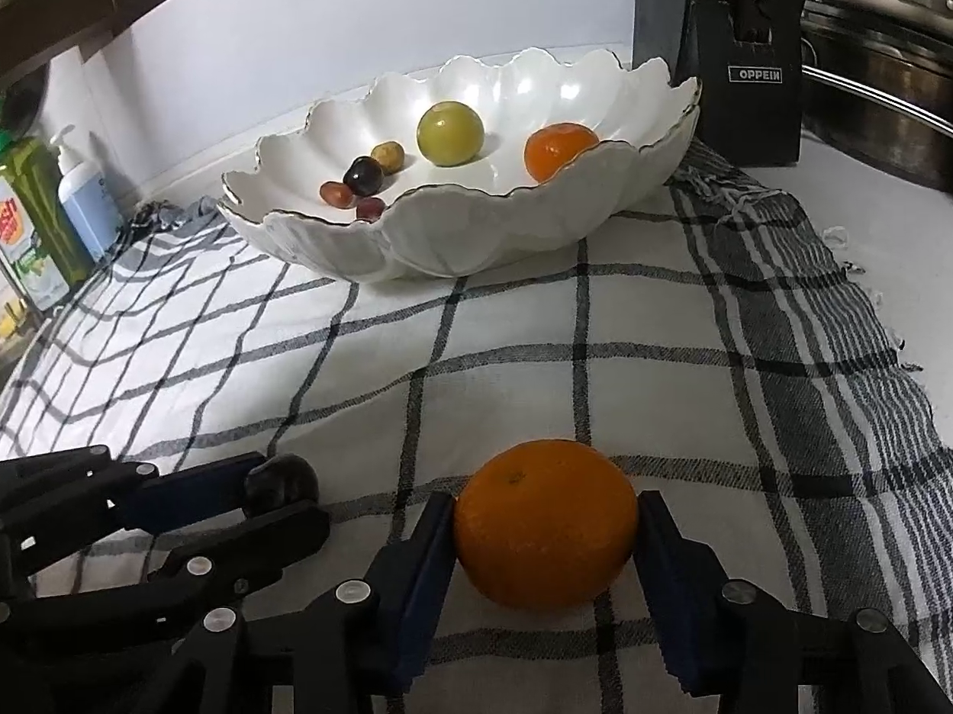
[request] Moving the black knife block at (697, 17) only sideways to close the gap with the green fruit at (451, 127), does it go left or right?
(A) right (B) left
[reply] (B)
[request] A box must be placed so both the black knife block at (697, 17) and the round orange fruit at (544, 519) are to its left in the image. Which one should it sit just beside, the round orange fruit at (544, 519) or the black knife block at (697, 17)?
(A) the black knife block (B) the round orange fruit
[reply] (A)
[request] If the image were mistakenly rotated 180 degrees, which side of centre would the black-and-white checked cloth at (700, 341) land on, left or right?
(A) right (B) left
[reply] (B)
